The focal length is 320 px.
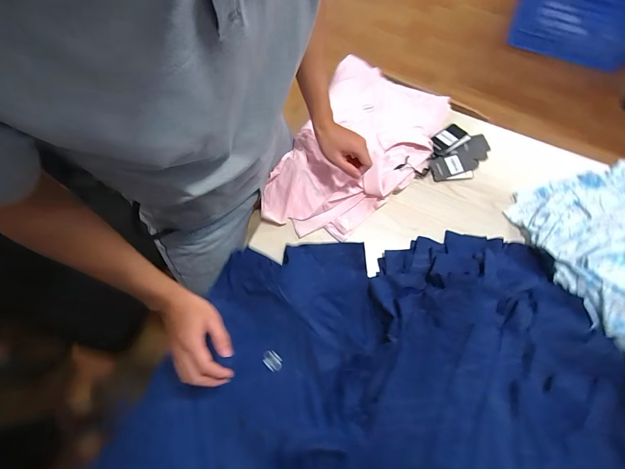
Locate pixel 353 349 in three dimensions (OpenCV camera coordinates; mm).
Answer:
(74, 209, 580)

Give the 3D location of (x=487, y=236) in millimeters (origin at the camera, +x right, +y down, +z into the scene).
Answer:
(367, 3, 667)

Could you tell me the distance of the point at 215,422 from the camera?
1.797 ft

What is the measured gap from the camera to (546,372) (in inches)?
19.66

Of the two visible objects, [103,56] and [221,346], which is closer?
[103,56]

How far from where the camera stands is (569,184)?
0.653m

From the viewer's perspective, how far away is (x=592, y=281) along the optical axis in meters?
0.569

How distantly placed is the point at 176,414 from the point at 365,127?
0.698 meters

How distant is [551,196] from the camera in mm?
655

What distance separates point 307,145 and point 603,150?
186.8cm

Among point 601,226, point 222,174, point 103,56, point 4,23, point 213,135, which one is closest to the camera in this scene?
point 4,23

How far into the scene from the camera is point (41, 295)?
0.822 meters

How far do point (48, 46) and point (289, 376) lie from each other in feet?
1.784

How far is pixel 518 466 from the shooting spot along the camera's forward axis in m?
0.439

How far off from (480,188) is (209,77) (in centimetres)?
65.3

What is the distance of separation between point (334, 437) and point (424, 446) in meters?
0.136

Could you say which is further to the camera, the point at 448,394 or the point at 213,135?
the point at 448,394

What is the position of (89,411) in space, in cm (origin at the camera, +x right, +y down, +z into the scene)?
(-84.4, 66.9, 120.7)

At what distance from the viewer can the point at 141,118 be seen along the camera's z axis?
0.891 feet

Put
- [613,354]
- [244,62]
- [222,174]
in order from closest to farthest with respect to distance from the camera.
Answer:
[244,62]
[222,174]
[613,354]

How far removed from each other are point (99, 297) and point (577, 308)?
1144mm

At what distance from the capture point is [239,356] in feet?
1.924

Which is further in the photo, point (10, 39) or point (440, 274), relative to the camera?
point (440, 274)
